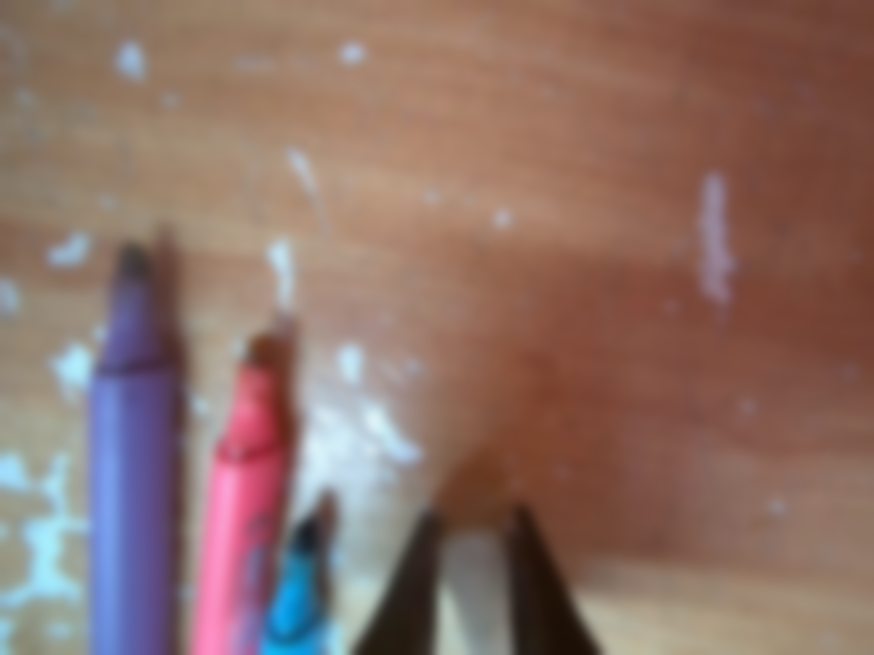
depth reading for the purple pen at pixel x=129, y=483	84 millimeters.
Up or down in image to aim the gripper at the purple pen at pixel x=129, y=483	Up.
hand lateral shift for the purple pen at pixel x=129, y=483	78 millimeters to the left.
